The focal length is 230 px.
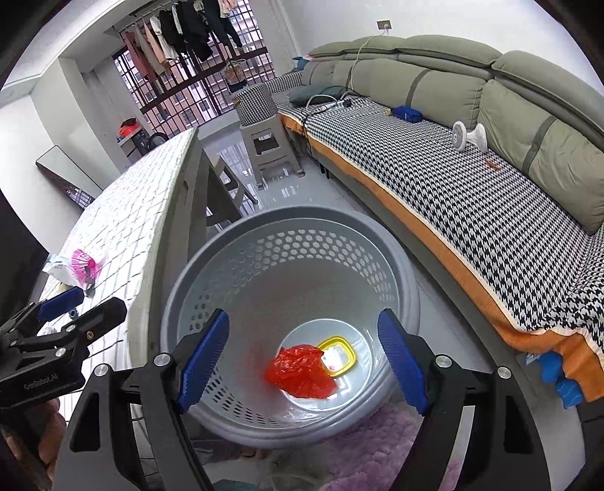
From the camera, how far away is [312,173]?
1.649 metres

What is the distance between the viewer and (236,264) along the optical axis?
12.44 inches

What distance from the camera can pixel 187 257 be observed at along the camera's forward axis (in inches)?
15.21

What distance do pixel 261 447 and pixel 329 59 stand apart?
8.732 feet

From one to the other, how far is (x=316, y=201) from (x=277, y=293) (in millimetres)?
1147

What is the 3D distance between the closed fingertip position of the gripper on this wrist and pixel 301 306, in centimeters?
29.5

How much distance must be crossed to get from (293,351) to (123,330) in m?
0.252

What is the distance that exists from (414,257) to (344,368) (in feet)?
2.222

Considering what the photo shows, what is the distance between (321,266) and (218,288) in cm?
14.8

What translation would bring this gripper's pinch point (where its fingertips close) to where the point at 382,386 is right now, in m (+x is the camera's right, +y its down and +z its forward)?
(0.052, 0.050, 0.003)

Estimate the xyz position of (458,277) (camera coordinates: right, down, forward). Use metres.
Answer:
(0.425, 0.054, 0.532)

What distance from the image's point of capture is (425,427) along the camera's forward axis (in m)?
0.045

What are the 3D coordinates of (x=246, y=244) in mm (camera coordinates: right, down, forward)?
(-77, -19, 309)

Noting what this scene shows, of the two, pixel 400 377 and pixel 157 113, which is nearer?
pixel 400 377

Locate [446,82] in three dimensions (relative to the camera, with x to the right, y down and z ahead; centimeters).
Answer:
(71.6, -87.8, 74.1)

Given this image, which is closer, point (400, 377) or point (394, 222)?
point (400, 377)

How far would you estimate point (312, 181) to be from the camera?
62.60 inches

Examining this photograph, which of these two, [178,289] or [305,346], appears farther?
[305,346]

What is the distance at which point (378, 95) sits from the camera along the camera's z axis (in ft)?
3.784

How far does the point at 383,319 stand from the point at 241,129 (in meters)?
1.641

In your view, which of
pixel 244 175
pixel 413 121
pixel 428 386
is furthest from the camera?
pixel 244 175

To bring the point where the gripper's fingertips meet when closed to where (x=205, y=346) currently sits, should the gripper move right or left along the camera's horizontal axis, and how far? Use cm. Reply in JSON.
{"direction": "left", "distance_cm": 4.1}

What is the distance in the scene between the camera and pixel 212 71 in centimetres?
259.7

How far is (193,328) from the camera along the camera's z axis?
0.252 metres

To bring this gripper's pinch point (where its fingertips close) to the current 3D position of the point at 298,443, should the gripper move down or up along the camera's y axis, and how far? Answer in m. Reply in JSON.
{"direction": "down", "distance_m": 0.088}

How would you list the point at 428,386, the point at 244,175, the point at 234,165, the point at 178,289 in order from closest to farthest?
the point at 428,386, the point at 178,289, the point at 244,175, the point at 234,165

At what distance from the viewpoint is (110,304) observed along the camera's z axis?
0.108 m
